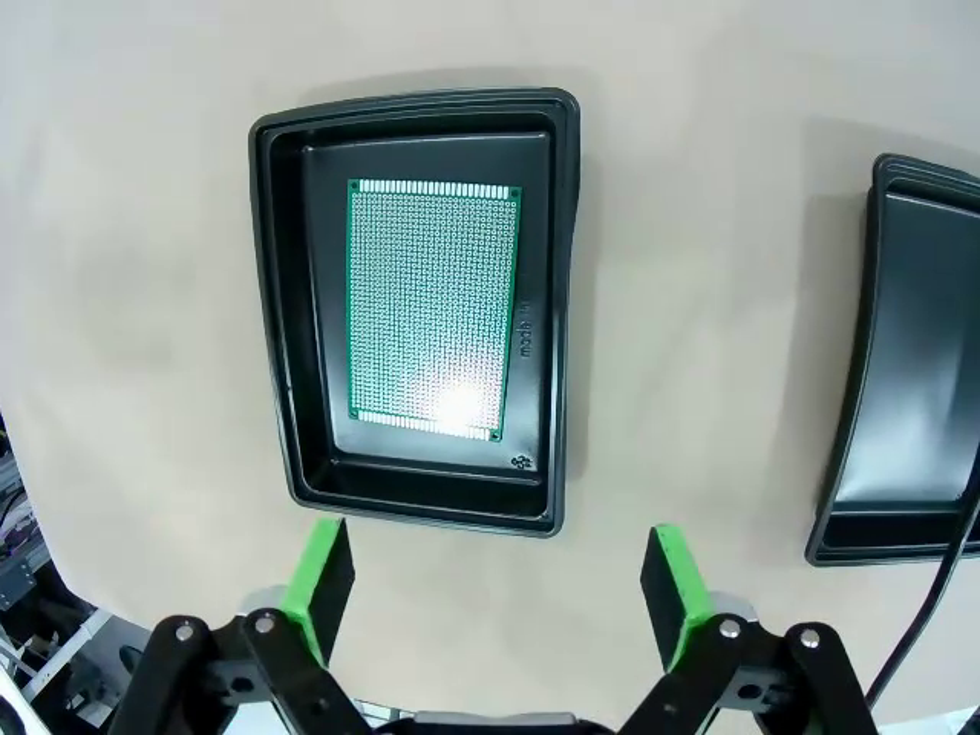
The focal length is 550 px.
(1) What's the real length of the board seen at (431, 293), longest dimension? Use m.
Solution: Measured end to end, the board seen at (431, 293) is approximately 0.119 m.
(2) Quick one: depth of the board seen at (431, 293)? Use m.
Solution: The board seen at (431, 293) sits 0.247 m from the camera.
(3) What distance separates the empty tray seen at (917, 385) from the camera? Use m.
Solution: Measured from the camera, the empty tray seen at (917, 385) is 0.214 m away.
